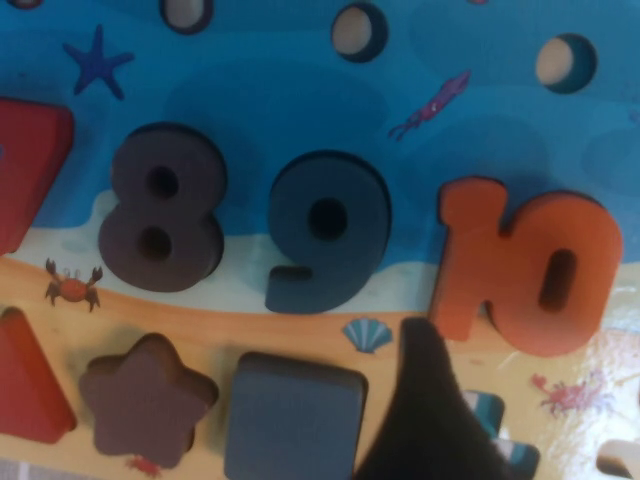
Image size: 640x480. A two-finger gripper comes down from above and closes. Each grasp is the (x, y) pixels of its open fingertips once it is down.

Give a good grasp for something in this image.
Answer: [[430, 163], [590, 361]]

